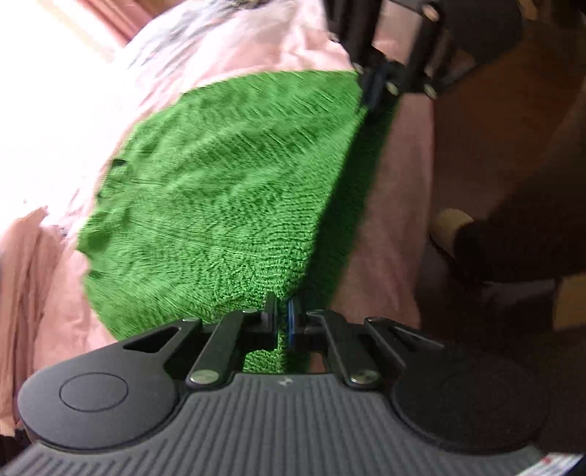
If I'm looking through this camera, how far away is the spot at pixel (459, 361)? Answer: 2.3 inches
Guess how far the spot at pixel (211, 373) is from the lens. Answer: 2.4 inches
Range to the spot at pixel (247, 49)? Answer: 14.8 inches
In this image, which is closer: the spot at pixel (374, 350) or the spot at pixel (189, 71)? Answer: The spot at pixel (374, 350)
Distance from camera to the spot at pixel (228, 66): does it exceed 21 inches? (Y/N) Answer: N
